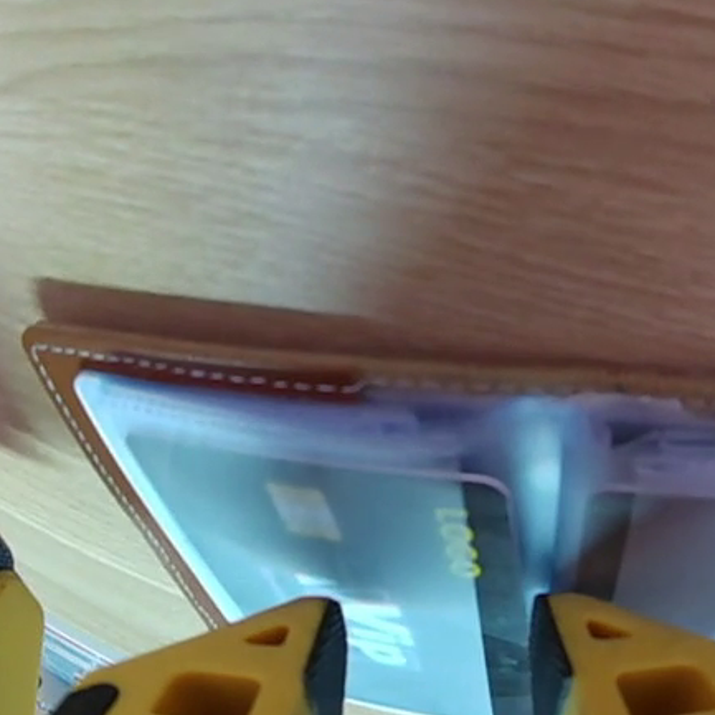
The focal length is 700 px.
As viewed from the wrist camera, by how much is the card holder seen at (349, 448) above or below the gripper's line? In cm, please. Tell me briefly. Looks like 3.1 centimetres up.
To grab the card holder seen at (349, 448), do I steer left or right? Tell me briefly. Left.
